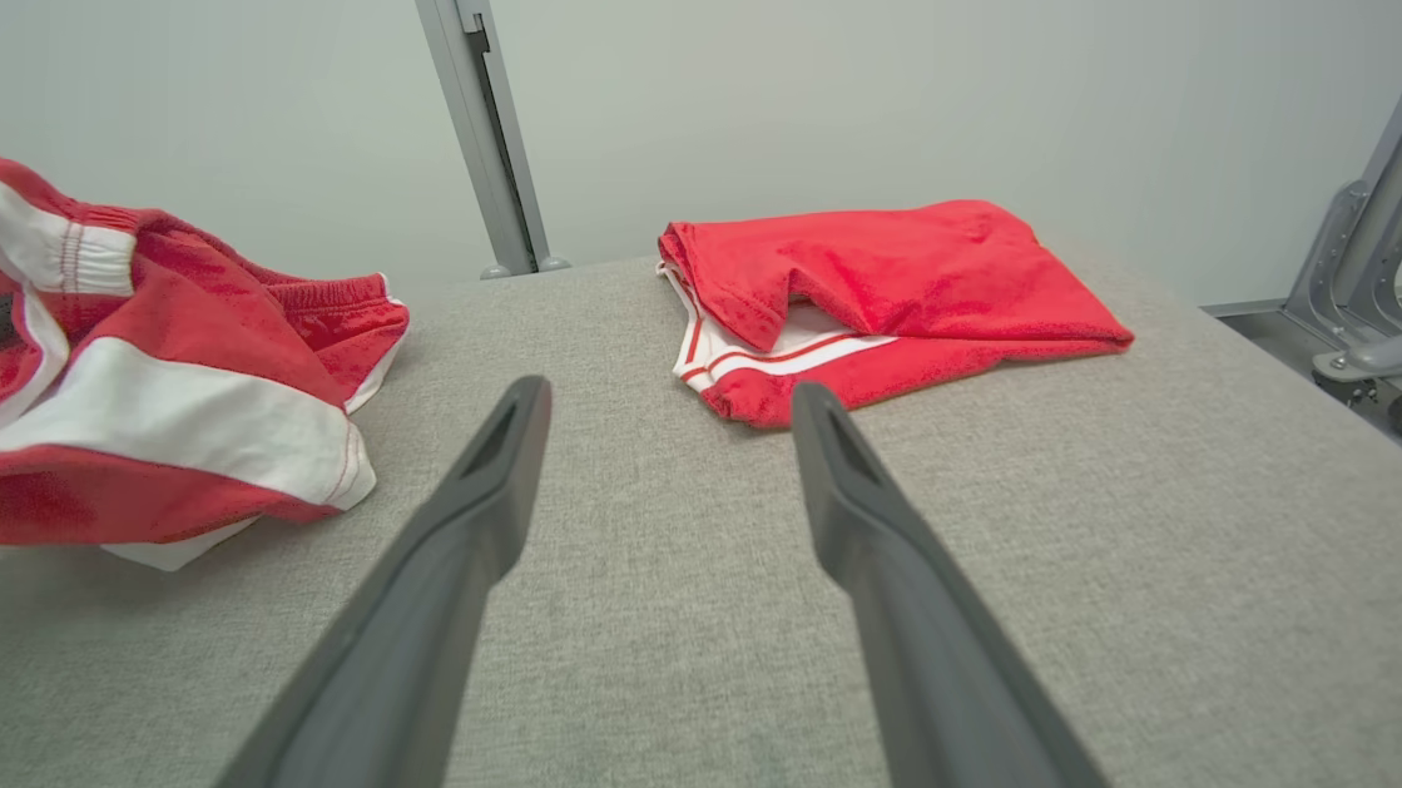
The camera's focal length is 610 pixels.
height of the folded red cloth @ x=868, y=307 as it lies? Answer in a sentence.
Its top is 0.047 m up.
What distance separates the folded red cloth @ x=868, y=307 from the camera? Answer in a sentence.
The camera is 0.285 m from the folded red cloth @ x=868, y=307.
